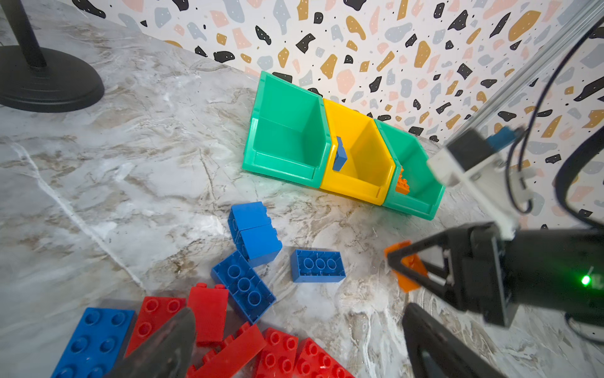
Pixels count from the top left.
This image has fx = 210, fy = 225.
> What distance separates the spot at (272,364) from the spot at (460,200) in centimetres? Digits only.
60.0
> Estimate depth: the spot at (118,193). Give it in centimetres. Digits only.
22.7
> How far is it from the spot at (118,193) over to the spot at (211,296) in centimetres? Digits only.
15.3
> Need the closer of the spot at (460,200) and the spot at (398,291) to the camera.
spot at (398,291)
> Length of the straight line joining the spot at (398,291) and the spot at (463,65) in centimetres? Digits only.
66.1
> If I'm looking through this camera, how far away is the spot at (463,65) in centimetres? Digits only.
60.7
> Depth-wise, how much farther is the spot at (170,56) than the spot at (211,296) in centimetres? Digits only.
24.0
